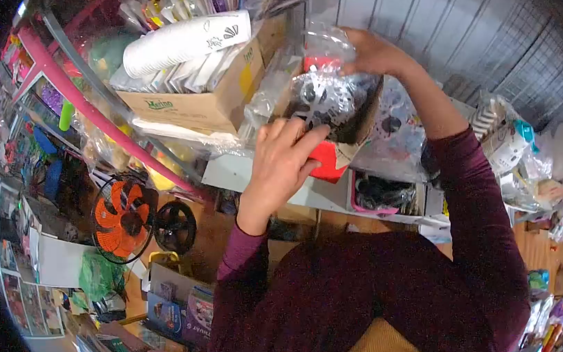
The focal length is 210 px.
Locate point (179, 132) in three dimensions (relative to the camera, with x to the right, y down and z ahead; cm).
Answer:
(-23.2, -9.5, 43.1)

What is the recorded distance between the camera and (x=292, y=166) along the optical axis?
260mm

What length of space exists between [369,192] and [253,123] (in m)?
0.427

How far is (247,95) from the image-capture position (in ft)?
1.242

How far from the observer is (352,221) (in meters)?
1.406

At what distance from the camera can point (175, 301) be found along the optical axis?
0.736 metres

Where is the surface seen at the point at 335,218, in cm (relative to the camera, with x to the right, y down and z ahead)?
(38.3, 30.6, 148.0)

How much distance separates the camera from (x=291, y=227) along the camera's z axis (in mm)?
1069

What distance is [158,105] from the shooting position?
332mm

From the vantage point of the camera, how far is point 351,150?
26.2 cm

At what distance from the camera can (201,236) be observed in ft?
4.724

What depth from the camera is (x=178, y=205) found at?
1483 mm

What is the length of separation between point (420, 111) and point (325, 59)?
0.567 ft

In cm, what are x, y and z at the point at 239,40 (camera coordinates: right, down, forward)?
(-6.6, -19.6, 26.0)
